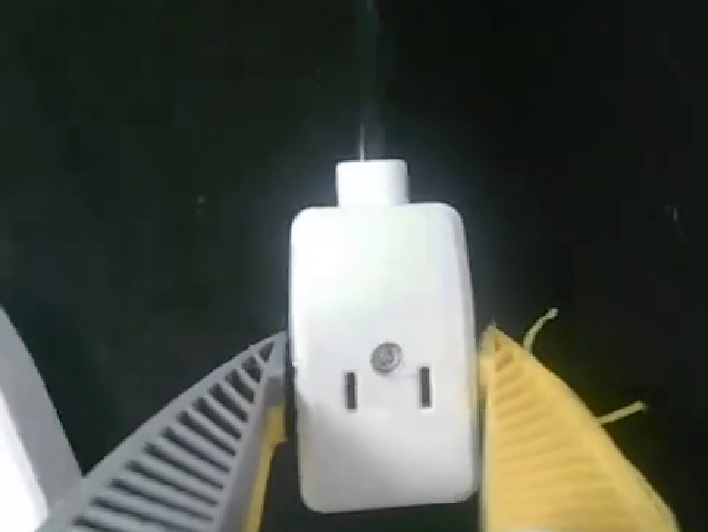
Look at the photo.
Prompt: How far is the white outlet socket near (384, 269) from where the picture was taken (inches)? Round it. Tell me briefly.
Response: Approximately 5 inches.

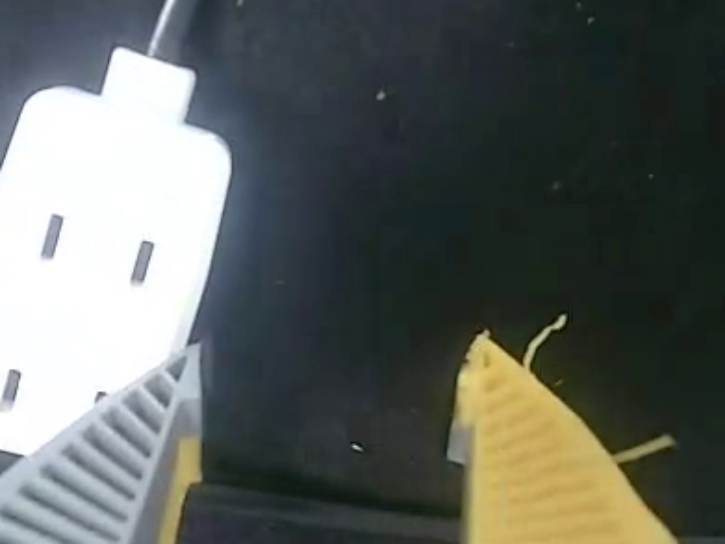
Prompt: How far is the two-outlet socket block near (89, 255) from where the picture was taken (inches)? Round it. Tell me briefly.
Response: Approximately 4 inches.

